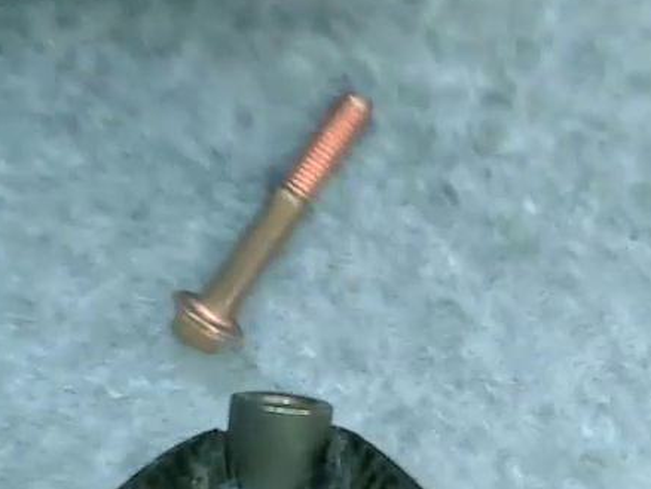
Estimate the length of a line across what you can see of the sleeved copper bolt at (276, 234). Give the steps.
Real size ≈ 6.3 cm
Opposite edges: (186, 342), (346, 151)
Size in pixels = sqrt((346 - 186)^2 + (342 - 151)^2) = 249 px
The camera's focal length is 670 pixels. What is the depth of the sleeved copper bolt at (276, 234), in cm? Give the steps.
Distance from the camera = focal length * real size / size in pixels = 670 * 6.3 / 249 = 17.0 cm
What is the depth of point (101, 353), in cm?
18.9
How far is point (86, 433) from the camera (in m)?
0.20
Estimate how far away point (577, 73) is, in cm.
16.2
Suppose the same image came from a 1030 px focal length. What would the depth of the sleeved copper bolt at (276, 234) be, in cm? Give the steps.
Distance from the camera = focal length * real size / size in pixels = 1030 * 6.3 / 249 = 26.1 cm
